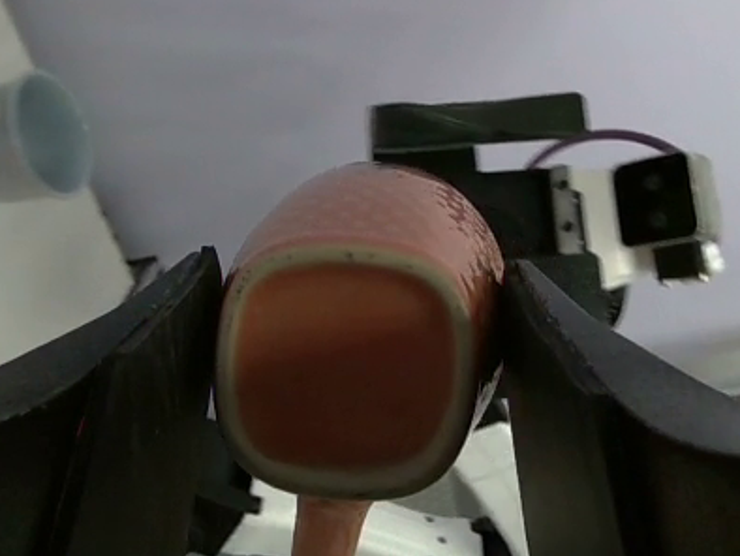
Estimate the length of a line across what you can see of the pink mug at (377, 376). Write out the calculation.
Real size ≈ 4.7 cm
Edge pixels: (218, 367), (494, 383)
Apparent size = sqrt((494 - 218)^2 + (383 - 367)^2) = 276 px
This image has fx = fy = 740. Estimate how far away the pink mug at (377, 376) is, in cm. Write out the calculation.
Distance = focal length * real size / apparent size = 740 * 4.7 / 276 = 12.6 cm
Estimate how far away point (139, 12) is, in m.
0.657
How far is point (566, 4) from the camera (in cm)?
66.4
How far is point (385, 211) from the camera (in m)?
0.133
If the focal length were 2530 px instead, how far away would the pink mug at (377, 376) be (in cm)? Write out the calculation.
Distance = focal length * real size / apparent size = 2530 * 4.7 / 276 = 43.1 cm
